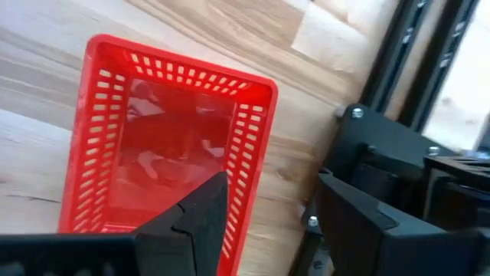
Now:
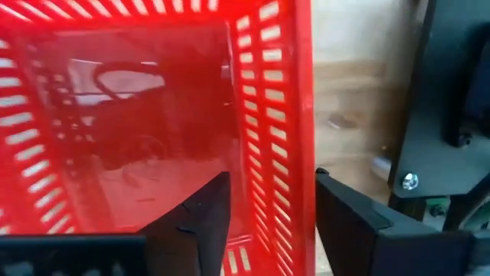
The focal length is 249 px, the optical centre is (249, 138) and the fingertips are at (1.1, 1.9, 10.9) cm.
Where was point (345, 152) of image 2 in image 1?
[282, 195]
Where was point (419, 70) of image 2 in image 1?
[328, 157]
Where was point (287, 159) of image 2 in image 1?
[244, 186]
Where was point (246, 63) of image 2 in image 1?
[240, 126]
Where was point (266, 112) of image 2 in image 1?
[243, 154]
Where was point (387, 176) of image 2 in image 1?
[302, 216]
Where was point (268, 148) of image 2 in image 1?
[237, 174]
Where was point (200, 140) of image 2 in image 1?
[199, 159]
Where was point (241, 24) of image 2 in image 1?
[243, 107]
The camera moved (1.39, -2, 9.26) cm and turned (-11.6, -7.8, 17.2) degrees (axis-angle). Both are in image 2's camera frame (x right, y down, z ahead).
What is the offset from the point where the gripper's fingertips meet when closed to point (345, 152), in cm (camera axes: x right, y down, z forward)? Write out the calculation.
In image 1: (282, 195)
Lens distortion: small
Corrected for the turn = (282, 195) rotated by (11.6, 7.8, -17.2) degrees = (324, 128)
Shift in y = 128 - 152 = -24 px
Pixels from centre = 128 - 138 = -10 px
Depth = (focal length * move down - pixels from centre * move ahead) / shift = (249 * (-2) - (-10) * 9.26) / (-24) = (-498 - (-92.6)) / (-24) = -405.4 / (-24) = 16.9 cm
Right of the camera = (x - centre x) * depth / focal length = (345 - 249) * 16.9 / 249 = 6.5 cm
Down from the camera = (y - centre y) * depth / focal length = (152 - 138) * 16.9 / 249 = 1.0 cm
Offset = (right, down, depth) - fingertips = (6.5, 1.0, 16.9) - (1.1, 1.9, 10.9) = (5.4, -0.9, 6.0) cm
Is that point where the fingertips would close? no
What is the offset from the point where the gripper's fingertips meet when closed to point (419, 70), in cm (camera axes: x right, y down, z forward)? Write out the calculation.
In image 1: (328, 157)
Lens distortion: small
Corrected for the turn = (328, 157) rotated by (11.6, 7.8, -17.2) degrees = (363, 75)
Shift in x = 363 - 419 = -56 px
Pixels from centre = 363 - 249 = 114 px
Depth = (focal length * move right - pixels from centre * move ahead) / shift = (249 * 1.39 - 114 * 9.26) / (-56) = (346.11 - 1055.64) / (-56) = -709.53 / (-56) = 12.7 cm
Right of the camera ≈ 8.8 cm
Down from the camera ≈ -3.6 cm
Offset = (right, down, depth) - fingertips = (8.8, -3.6, 12.7) - (1.1, 1.9, 10.9) = (7.7, -5.5, 1.8) cm
Is that point where the fingertips would close? no
